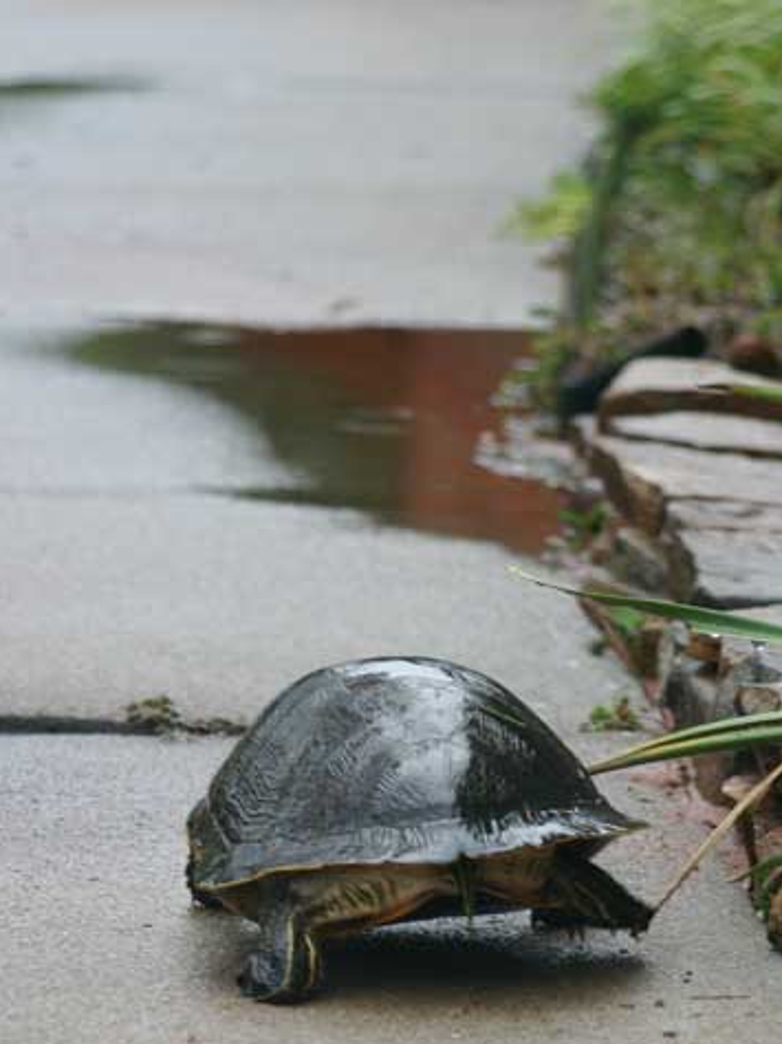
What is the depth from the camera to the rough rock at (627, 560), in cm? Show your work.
Edge pixels: (603, 531), (669, 591)
Actual size across the line of sight ≈ 22.6 cm
Size in the image = √((669 − 603)² + (591 − 531)²) = 89 px
Focal length ≈ 2480 px
Depth = focal length × actual size ÷ size in the image = 2480 × 22.6 ÷ 89 = 629.8 cm
